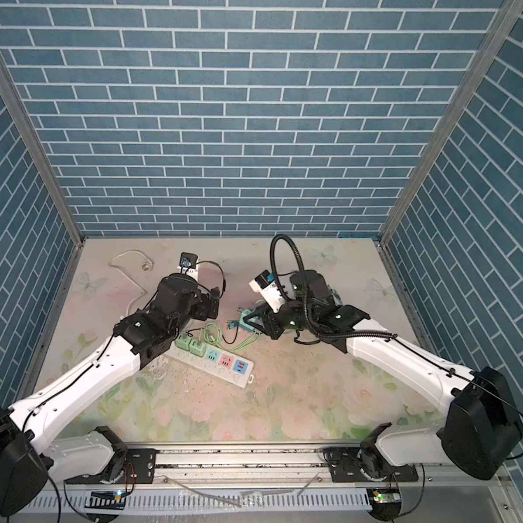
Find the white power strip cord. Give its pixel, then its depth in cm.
(149, 263), 113.7 cm
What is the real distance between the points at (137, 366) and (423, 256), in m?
0.974
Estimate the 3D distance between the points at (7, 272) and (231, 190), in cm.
71.6
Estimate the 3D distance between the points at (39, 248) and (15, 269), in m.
0.145
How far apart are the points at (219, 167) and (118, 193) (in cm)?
36.8
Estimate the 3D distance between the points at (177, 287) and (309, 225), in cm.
81.7
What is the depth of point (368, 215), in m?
1.205
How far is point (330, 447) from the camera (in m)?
0.794
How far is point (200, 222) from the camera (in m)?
1.229
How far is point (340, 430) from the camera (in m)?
0.809
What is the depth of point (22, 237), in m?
0.924
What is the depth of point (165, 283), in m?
0.564
